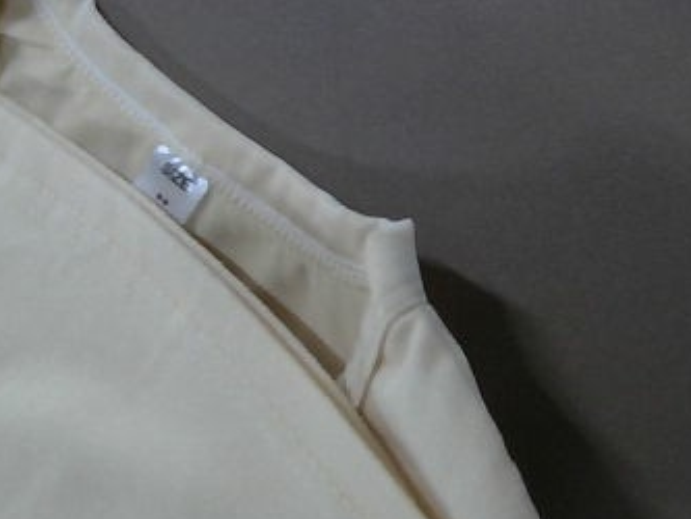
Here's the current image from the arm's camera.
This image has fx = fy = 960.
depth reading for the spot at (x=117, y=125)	26.8 centimeters.
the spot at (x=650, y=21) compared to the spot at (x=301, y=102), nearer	The spot at (x=650, y=21).
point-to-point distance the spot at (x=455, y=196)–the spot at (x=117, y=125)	9.8 centimeters.
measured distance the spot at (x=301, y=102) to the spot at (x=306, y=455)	9.1 centimeters.
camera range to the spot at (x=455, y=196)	23.2 centimeters.
